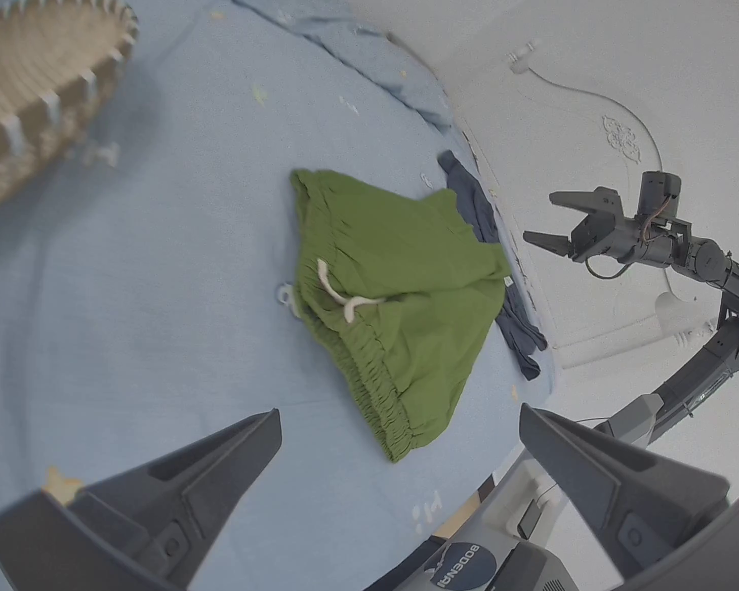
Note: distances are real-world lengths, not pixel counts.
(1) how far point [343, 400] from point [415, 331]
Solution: 4 in
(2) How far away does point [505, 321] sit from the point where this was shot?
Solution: 21 in
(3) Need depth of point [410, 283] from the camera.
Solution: 11 in
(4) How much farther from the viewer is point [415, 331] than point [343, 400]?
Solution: 2 in
